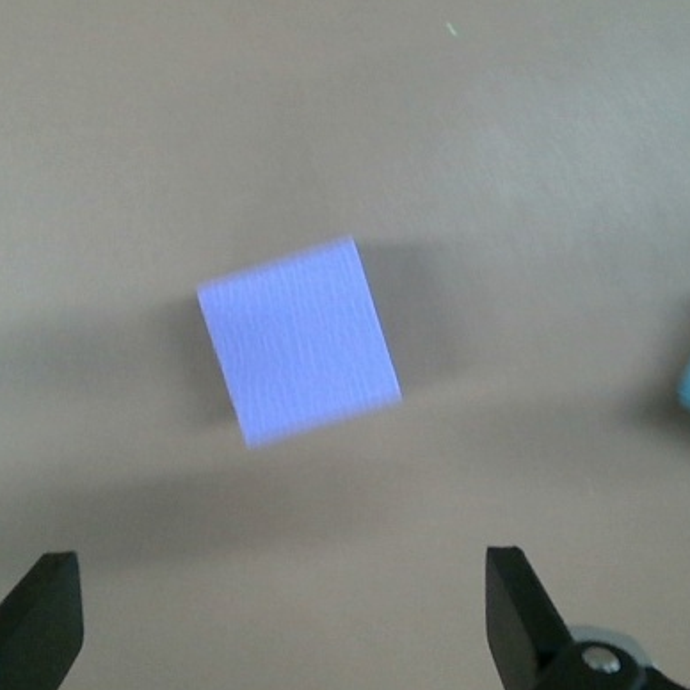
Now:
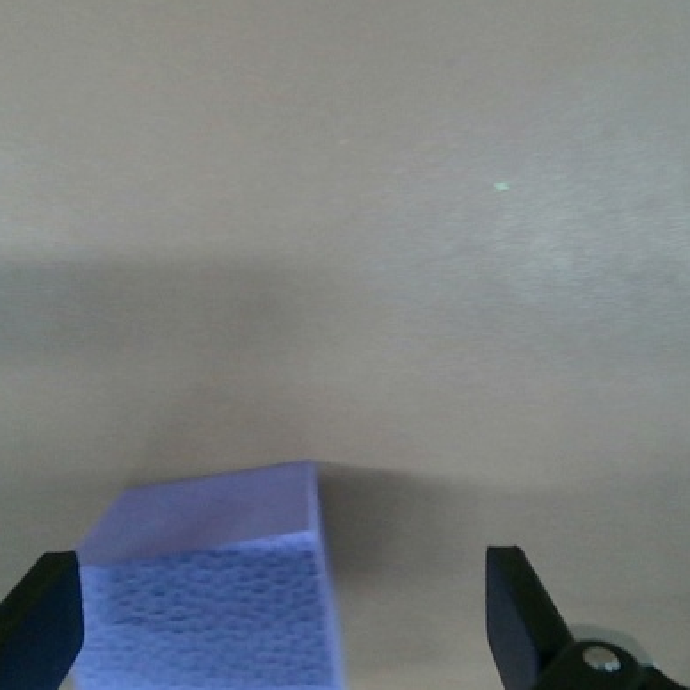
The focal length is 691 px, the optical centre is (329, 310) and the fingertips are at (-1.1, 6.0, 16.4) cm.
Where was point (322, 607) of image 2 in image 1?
[378, 337]
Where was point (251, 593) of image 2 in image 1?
[323, 331]
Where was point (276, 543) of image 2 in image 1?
[335, 296]
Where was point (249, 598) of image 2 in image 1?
[323, 334]
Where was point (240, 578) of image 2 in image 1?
[315, 322]
